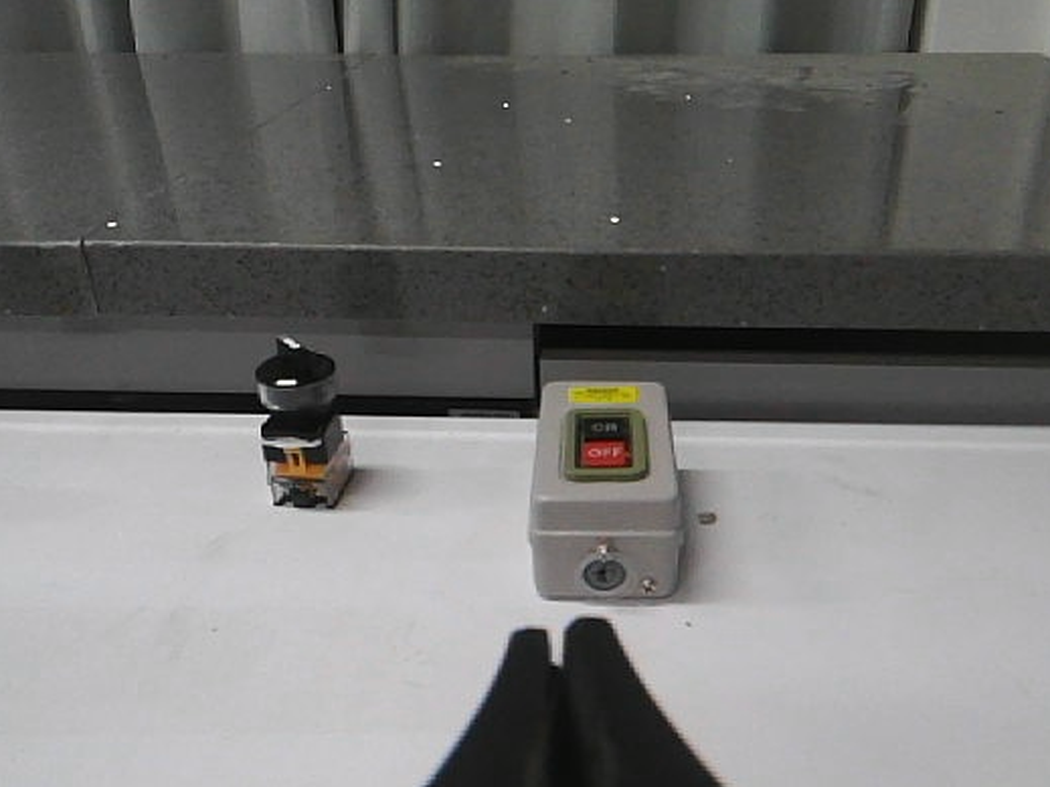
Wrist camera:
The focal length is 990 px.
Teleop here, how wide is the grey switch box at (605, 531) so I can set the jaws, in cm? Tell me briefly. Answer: To fit around the grey switch box at (605, 531), the fingers should spread 5.5 cm.
